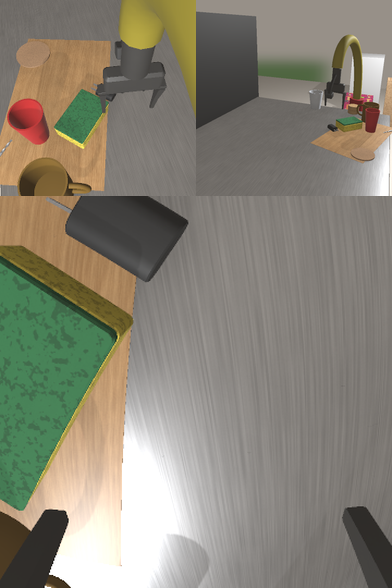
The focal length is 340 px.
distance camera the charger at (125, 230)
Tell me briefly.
4.7 inches.

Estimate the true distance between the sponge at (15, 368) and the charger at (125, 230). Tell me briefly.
2.8 inches or so.

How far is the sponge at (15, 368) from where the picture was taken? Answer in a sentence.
I'd estimate 4.8 inches.

